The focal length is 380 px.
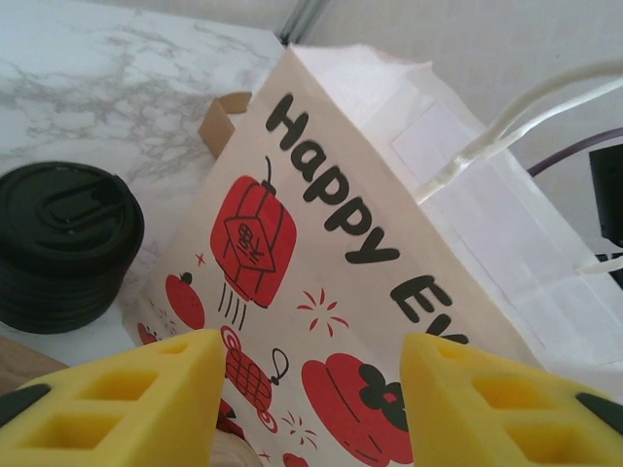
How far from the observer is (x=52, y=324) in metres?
0.257

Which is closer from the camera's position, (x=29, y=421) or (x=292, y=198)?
(x=29, y=421)

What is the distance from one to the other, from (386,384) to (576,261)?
179 millimetres

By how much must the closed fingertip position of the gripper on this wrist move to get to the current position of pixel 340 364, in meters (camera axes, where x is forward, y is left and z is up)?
(0.071, -0.012, -0.028)

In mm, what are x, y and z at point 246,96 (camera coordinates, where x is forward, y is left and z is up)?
(461, 77, 164)

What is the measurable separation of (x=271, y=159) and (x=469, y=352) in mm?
106

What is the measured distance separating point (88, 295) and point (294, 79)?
195 millimetres

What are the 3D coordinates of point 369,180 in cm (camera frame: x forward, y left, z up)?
(13.6, -2.1, 1.8)

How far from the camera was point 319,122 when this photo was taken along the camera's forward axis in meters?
0.137

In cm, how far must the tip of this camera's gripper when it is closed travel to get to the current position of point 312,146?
7.7

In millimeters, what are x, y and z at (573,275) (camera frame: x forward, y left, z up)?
(244, -171, -28)

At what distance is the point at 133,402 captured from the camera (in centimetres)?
6.0

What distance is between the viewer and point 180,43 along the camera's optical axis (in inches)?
20.71

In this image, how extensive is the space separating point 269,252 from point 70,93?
34.5 cm

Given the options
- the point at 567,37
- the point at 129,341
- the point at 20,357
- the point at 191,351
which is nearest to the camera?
the point at 191,351

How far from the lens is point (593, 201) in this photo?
0.495 m

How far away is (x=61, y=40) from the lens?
16.30 inches

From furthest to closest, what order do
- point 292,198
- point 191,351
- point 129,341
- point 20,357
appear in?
point 129,341 → point 20,357 → point 292,198 → point 191,351

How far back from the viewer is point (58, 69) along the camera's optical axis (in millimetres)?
392

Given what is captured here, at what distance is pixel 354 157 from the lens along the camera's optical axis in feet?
0.445

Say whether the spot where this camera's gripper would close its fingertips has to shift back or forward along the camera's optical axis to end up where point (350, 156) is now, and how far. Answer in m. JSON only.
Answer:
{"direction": "forward", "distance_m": 0.041}

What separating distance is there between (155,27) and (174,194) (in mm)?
277

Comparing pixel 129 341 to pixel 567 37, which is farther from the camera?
pixel 567 37

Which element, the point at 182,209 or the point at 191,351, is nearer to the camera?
the point at 191,351

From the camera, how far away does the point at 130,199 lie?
9.74 inches

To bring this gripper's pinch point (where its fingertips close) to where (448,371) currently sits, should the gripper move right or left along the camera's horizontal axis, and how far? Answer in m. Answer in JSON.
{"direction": "right", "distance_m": 0.025}

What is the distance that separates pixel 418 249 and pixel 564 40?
1.664 feet
